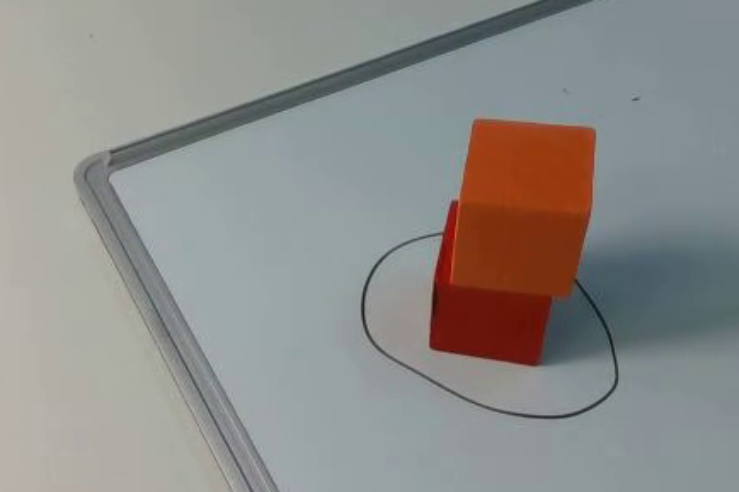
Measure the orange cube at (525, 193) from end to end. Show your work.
Physical span ≈ 6.8 cm
Edges: (514, 291), (534, 123)
Span in the image = √((534 − 514)² + (291 − 123)²) = 169 px
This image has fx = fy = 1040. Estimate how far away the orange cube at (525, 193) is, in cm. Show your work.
Depth = focal length × physical span / span in the image = 1040 × 6.8 / 169 = 41.8 cm
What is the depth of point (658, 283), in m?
0.50
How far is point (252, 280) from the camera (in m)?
0.52
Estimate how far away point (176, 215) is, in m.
0.55
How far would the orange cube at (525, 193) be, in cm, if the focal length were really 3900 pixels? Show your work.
Depth = focal length × physical span / span in the image = 3900 × 6.8 / 169 = 156.9 cm
